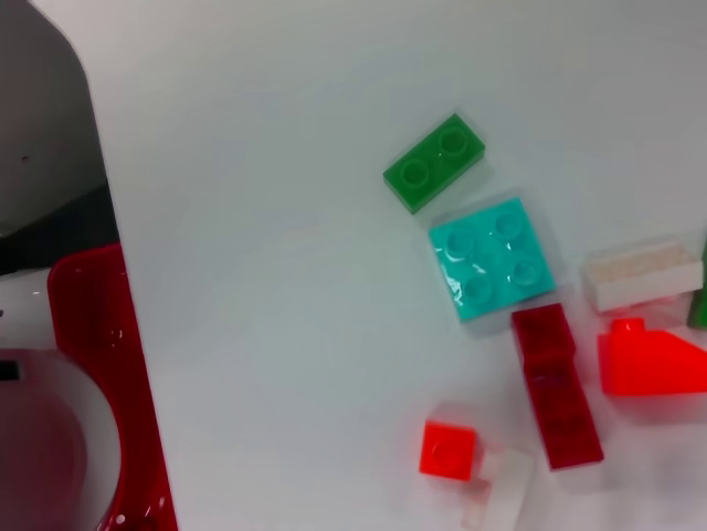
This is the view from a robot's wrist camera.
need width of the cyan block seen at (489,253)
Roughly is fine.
3cm.
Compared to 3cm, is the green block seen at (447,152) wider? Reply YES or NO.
NO.
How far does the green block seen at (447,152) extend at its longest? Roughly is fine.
3cm.
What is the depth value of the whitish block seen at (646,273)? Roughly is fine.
20cm.
